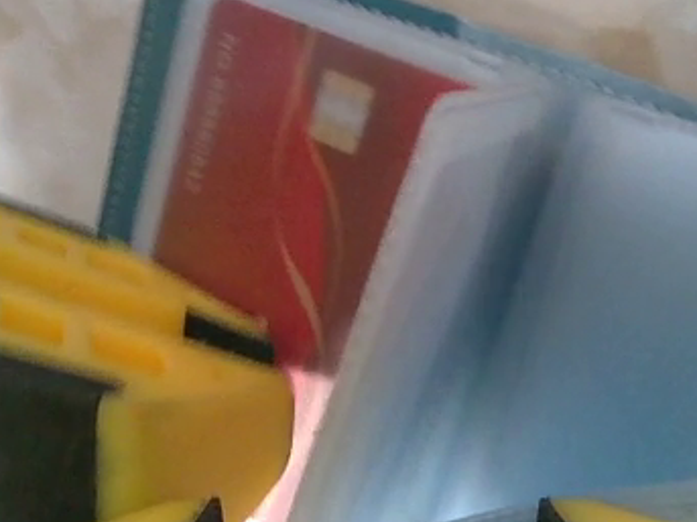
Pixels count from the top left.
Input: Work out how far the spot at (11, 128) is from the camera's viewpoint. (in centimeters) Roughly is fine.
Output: Around 18 cm.
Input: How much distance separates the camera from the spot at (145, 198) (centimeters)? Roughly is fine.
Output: Around 14 cm.
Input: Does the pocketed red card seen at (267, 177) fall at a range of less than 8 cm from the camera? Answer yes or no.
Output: No.
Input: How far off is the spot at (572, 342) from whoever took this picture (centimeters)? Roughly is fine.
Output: Around 11 cm.
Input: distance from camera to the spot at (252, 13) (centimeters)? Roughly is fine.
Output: Around 12 cm.
